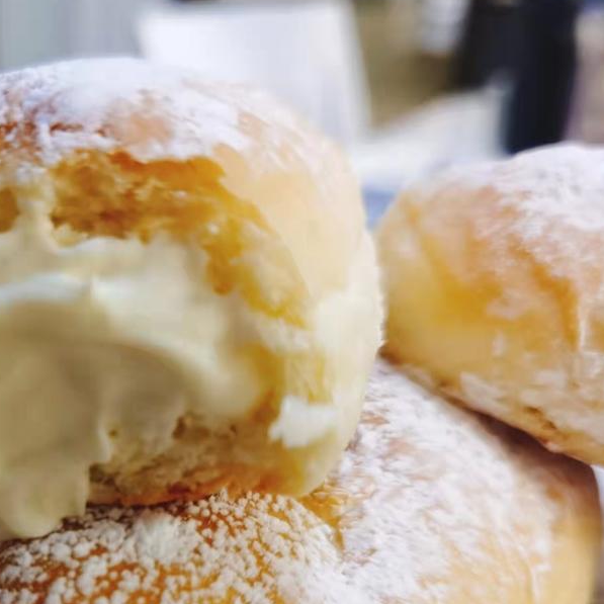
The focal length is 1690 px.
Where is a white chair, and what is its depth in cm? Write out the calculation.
Location: (269, 54)
Endpoints: (141, 14), (365, 82)
Apparent span = sqrt((365 - 141)**2 + (82 - 14)**2) = 234 px
Actual span ~ 40.0 cm
Distance = focal length * actual span / apparent span = 1690 * 40.0 / 234 = 288.9 cm
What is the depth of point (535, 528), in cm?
91.1
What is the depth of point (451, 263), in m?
0.943
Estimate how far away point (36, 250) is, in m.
0.759
